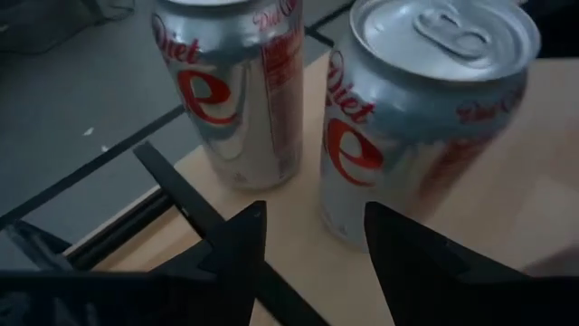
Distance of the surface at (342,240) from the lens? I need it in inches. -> 6.9
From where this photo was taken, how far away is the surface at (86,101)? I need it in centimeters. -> 166.1
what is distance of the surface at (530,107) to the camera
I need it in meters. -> 0.234
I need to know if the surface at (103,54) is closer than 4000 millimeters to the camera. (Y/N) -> Y
